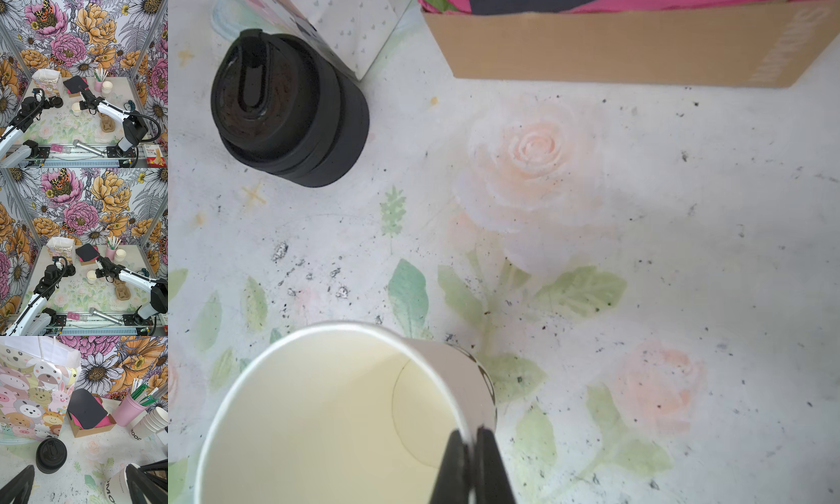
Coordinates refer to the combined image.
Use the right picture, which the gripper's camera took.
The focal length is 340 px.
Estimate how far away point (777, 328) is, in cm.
17.5
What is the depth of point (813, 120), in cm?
18.2
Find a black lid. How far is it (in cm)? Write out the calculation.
Location: (287, 108)
Edge pixels: (228, 142), (296, 51)
Apparent size = √((296 - 228)² + (142 - 51)²) = 114 px
True size ≈ 7.2 cm
Distance from the camera = focal length × true size / apparent size = 340 × 7.2 / 114 = 21.5 cm
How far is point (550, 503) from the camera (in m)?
0.196
